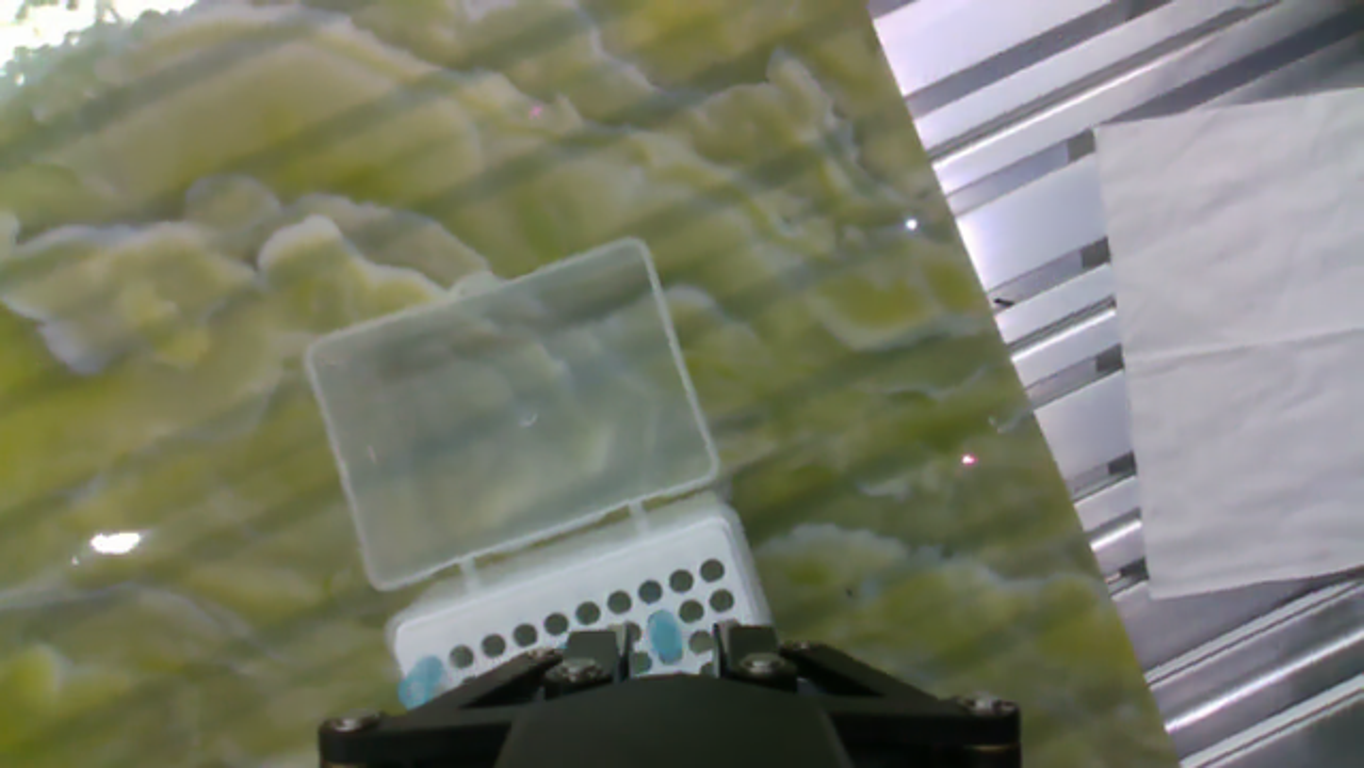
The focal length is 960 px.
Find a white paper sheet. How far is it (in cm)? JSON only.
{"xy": [1232, 182], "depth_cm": 36.6}
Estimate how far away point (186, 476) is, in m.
0.354
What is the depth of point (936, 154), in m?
0.361
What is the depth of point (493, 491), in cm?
35.9
